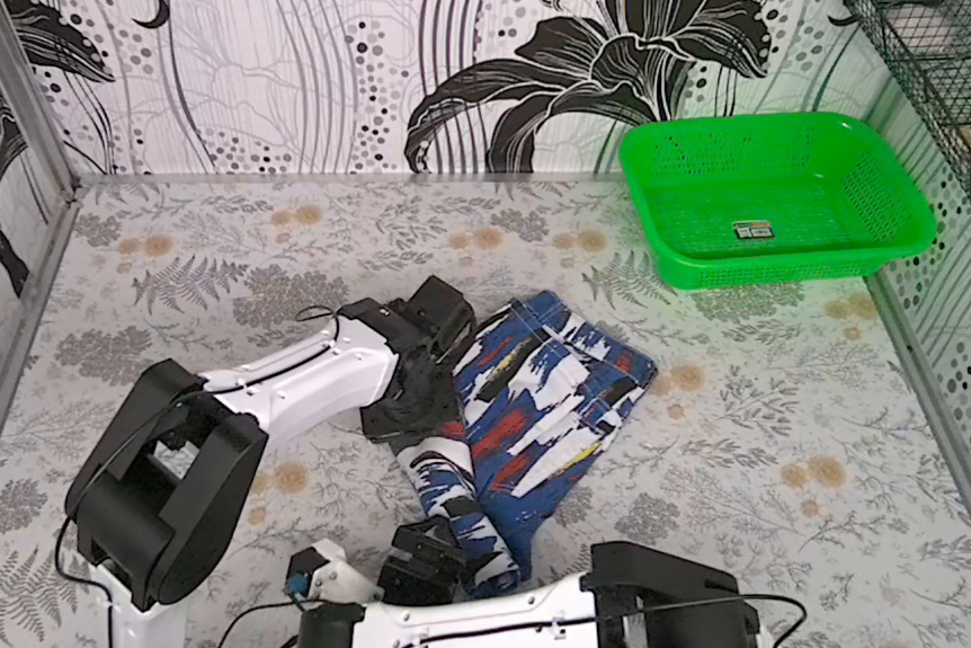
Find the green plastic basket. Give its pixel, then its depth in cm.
(723, 201), 120.2 cm
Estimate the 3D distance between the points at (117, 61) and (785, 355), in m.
0.96
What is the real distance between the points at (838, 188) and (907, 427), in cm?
37.9
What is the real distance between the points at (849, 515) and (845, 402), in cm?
14.8
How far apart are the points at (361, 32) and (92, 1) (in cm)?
34.1
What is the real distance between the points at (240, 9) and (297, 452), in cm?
56.3
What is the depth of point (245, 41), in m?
1.09
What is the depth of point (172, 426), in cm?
55.6
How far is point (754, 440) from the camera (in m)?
0.97
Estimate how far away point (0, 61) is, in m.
1.08
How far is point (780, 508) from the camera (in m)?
0.91
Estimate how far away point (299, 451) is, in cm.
96.4
